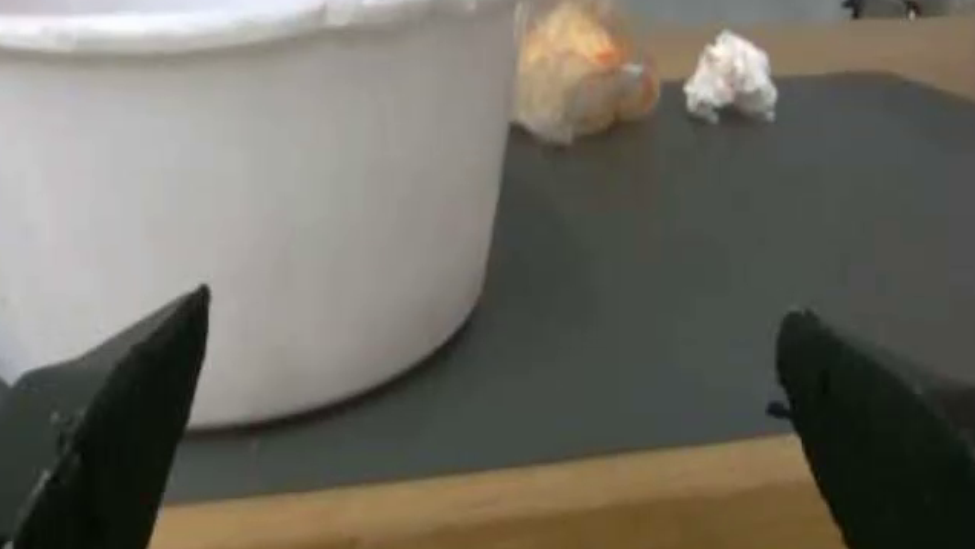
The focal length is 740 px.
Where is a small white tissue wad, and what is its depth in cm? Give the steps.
Pixel: (733, 74)
Edges: (690, 77), (769, 75)
Span in pixels = sqrt((769 - 690)^2 + (77 - 75)^2) = 79 px
Physical span ≈ 4.9 cm
Distance = focal length * physical span / span in pixels = 740 * 4.9 / 79 = 45.9 cm
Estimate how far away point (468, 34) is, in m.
0.21
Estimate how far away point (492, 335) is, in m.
0.28
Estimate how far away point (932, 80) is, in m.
0.59
